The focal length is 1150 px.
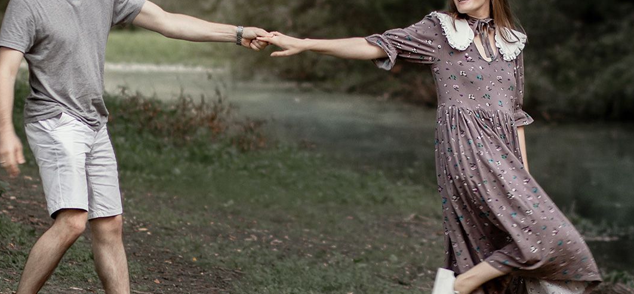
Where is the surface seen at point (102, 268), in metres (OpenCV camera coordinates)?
(-0.99, 0.56, 5.32)

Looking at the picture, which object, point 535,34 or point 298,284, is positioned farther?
point 535,34

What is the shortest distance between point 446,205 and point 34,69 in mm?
1983

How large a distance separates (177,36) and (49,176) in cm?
96

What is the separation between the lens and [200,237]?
31.2 ft

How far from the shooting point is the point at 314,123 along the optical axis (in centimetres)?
2276

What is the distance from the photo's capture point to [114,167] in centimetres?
536

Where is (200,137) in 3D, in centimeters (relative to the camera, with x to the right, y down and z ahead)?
(-149, -13, 1479)

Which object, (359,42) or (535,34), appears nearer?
(359,42)

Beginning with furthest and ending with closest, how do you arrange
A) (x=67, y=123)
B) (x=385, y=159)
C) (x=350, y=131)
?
1. (x=350, y=131)
2. (x=385, y=159)
3. (x=67, y=123)

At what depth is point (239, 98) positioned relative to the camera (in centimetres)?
2775

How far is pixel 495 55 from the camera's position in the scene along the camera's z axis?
18.0 feet

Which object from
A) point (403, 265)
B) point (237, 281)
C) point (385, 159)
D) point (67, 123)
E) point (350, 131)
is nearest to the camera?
point (67, 123)

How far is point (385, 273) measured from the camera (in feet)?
30.4

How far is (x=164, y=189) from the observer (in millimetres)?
11707

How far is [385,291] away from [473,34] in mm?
3444

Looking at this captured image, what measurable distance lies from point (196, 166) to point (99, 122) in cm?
800

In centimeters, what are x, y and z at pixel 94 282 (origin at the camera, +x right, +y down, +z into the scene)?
(-143, 87, 740)

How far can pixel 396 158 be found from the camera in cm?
1770

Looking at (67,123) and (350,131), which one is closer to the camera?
(67,123)

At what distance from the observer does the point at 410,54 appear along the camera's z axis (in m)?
5.55

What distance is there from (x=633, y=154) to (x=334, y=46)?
15.4m

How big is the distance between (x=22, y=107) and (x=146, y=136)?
2.03 metres
